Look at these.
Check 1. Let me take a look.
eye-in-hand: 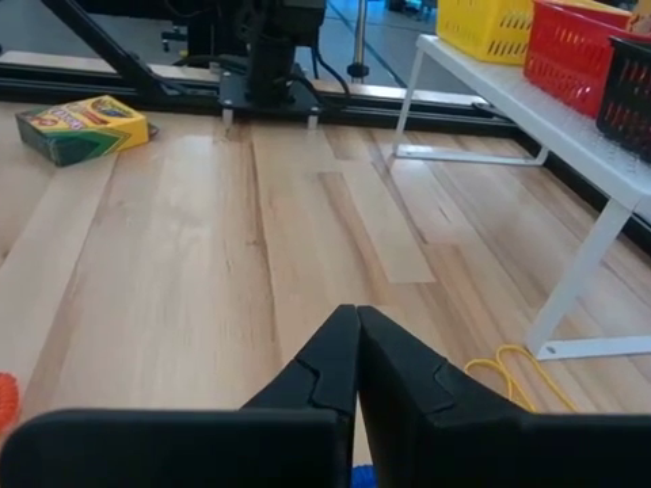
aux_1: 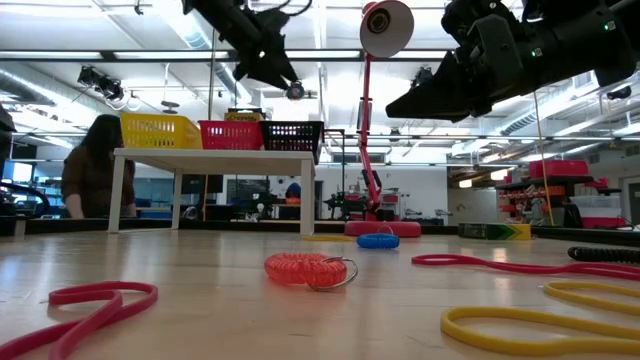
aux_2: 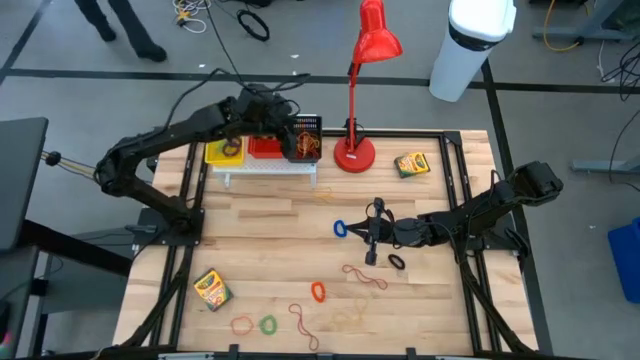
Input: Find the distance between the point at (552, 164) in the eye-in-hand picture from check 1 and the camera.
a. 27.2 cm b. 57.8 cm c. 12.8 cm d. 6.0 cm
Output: b
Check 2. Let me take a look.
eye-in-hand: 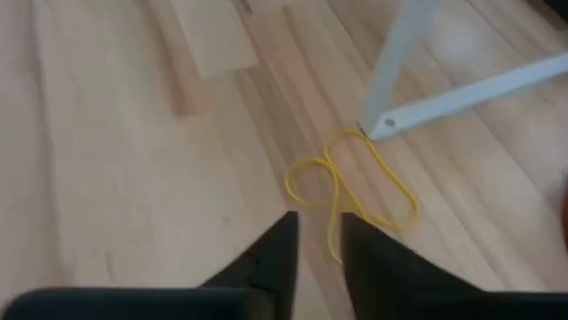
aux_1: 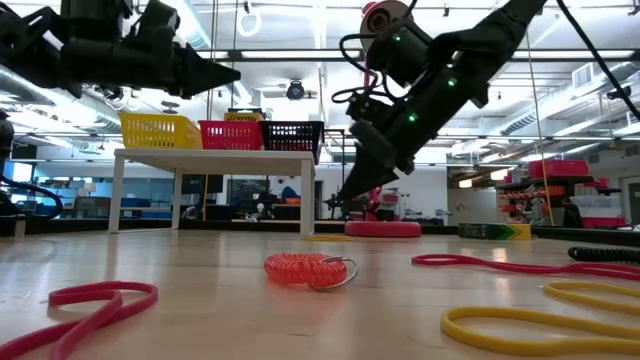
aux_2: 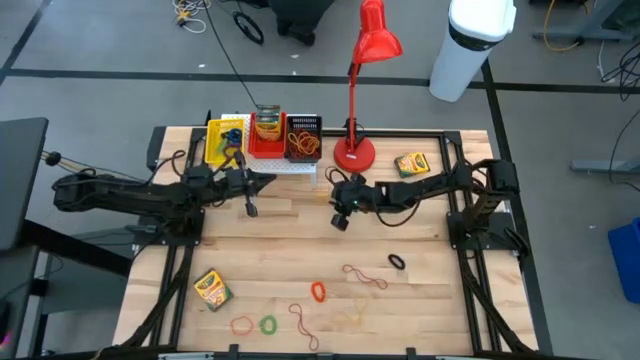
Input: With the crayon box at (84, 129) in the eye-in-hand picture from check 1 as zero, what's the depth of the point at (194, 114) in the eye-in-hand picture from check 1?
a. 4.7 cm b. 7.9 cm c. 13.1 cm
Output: c
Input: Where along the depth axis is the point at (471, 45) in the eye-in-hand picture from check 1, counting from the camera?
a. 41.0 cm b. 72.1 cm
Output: a
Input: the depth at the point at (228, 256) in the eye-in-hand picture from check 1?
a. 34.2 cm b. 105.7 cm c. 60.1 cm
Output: a
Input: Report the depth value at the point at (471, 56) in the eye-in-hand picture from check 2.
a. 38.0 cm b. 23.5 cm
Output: b
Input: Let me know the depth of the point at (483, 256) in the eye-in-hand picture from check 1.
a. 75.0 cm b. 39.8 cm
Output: b
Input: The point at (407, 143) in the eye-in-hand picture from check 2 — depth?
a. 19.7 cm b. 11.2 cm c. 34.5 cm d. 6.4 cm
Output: a
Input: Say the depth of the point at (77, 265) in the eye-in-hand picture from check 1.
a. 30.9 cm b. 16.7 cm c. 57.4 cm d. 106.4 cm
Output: a
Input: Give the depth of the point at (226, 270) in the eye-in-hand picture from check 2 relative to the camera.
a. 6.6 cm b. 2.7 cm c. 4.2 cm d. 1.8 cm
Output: a
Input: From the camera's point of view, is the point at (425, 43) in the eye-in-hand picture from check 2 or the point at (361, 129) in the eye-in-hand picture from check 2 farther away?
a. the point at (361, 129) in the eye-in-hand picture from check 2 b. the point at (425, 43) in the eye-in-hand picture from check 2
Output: b
